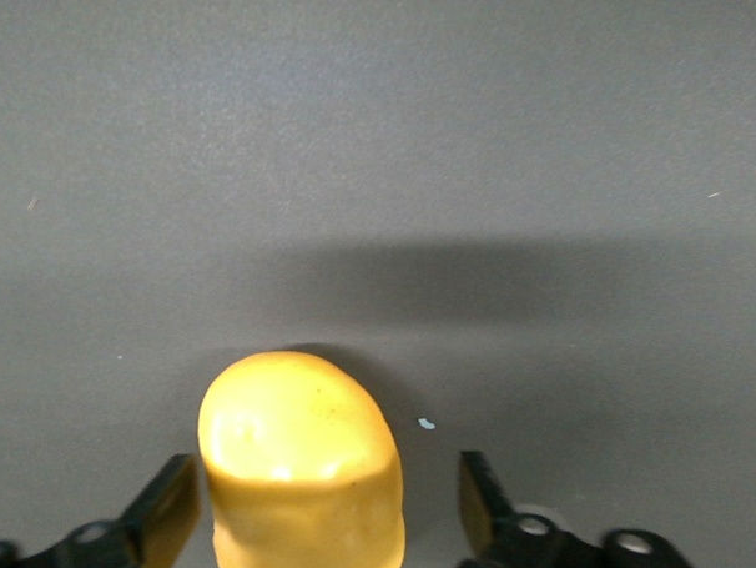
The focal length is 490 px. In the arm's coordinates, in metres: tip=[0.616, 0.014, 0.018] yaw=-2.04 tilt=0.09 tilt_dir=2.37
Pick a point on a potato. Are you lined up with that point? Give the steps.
Potato: at (301, 481)
Going straight down, the gripper lands at: (330, 487)
Error right in the image ≈ -0.005 m
Error up in the image ≈ 0.020 m
Image right, in the arm's axes = (cos(yaw), sin(yaw)) = (cos(-2.04), sin(-2.04)) = (-0.452, -0.892)
Image up, in the arm's axes = (-sin(yaw), cos(yaw)) = (0.892, -0.452)
Move = error right · image right + error up · image up = -0.005 · (-0.452, -0.892) + 0.020 · (0.892, -0.452) = (0.020, -0.005) m
Target = tip + move = (0.616, 0.014) + (0.020, -0.005) = (0.636, 0.009) m
Distance to move = √(0.020² + (-0.005)²) = 0.021 m
Lined up (within 0.02 m)? 0.021 ≥ 0.02, so no
